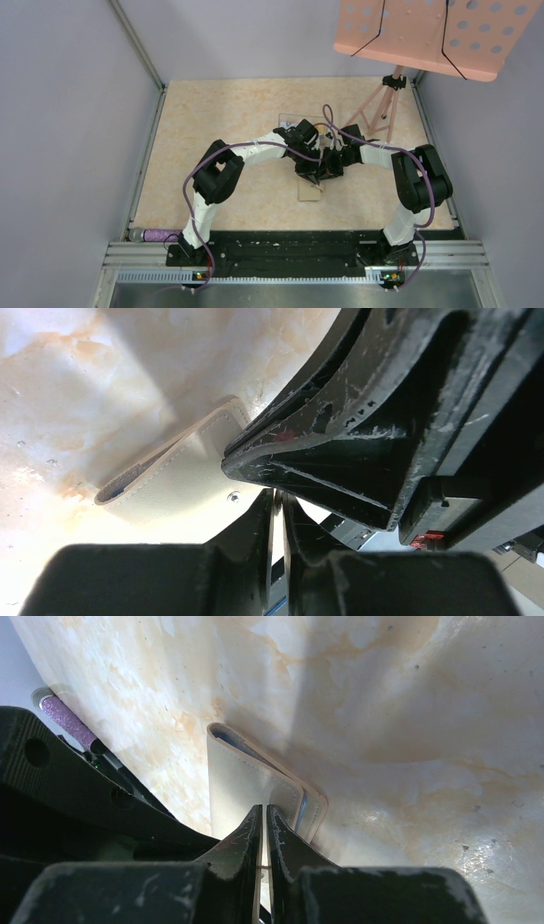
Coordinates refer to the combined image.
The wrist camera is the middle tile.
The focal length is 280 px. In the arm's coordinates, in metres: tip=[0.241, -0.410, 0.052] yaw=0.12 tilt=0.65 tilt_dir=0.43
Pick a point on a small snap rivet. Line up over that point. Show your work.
Small snap rivet: at (234, 496)
Spot straight below the gripper: (242, 463)
Offset right in the picture: about -0.014 m
Offset up in the picture: about -0.008 m
Picture right, in the arm's axes = (cos(yaw), sin(yaw)) = (cos(0.12), sin(0.12)) = (0.993, 0.120)
Picture up, in the arm's axes = (-sin(yaw), cos(yaw)) = (-0.120, 0.993)
Move = offset right * picture right + offset up * picture up = -0.014 * (0.993, 0.120) + (-0.008) * (-0.120, 0.993) = (-0.013, -0.010) m
Target = tip + move = (0.241, -0.410) + (-0.013, -0.010) = (0.228, -0.420) m
Length of the move = sqrt((-0.013)^2 + (-0.010)^2) = 0.016 m
Already lined up (within 0.02 m)? 0.016 < 0.02, so yes
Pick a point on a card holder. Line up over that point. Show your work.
Card holder: at (173, 481)
Spot straight below the gripper: (242, 463)
Offset right in the picture: about -0.044 m
Offset up in the picture: about 0.019 m (measured in the arm's xy plane; from this camera angle, the point appears below the landing spot)
Picture right, in the arm's axes = (cos(yaw), sin(yaw)) = (cos(0.12), sin(0.12)) = (0.993, 0.120)
Picture up, in the arm's axes = (-sin(yaw), cos(yaw)) = (-0.120, 0.993)
Move = offset right * picture right + offset up * picture up = -0.044 * (0.993, 0.120) + 0.019 * (-0.120, 0.993) = (-0.046, 0.014) m
Target = tip + move = (0.241, -0.410) + (-0.046, 0.014) = (0.195, -0.396) m
Length of the move = sqrt((-0.046)^2 + 0.014^2) = 0.048 m
Already lined up (within 0.02 m)? 0.048 >= 0.02, so no
